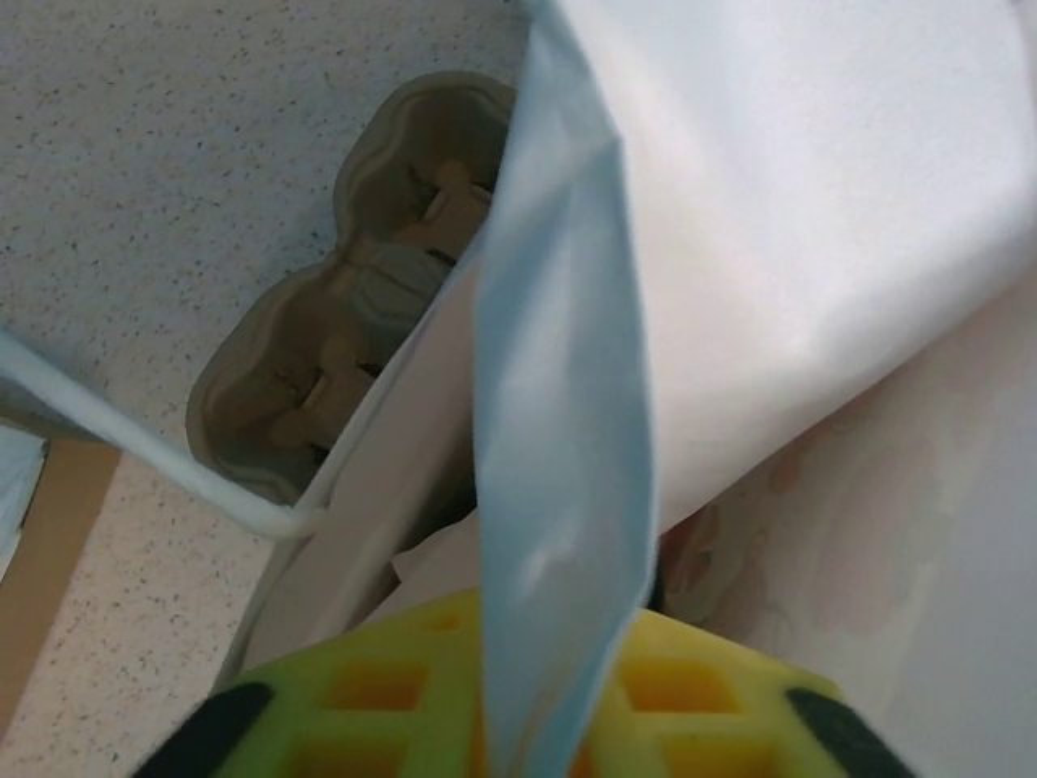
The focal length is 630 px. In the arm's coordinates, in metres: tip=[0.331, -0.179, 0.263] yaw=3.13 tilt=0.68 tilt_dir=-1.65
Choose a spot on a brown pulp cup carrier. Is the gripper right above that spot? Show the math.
Brown pulp cup carrier: pixel (279, 389)
Spot straight below the gripper: (526, 619)
Error right in the picture ~ -0.101 m
Error up in the picture ~ 0.071 m
Picture right, in the arm's axes = (cos(yaw), sin(yaw)) = (cos(3.13), sin(3.13)) = (-1.000, 0.012)
Picture up, in the arm's axes = (-sin(yaw), cos(yaw)) = (-0.012, -1.000)
Move = error right * picture right + error up * picture up = -0.101 * (-1.000, 0.012) + 0.071 * (-0.012, -1.000) = (0.100, -0.072) m
Goal = tip + move = (0.331, -0.179) + (0.100, -0.072) = (0.431, -0.251) m
Distance to move = sqrt(0.100**2 + (-0.072)**2) = 0.123 m
Lined up (within 0.02 m)? 0.123 >= 0.02, so no
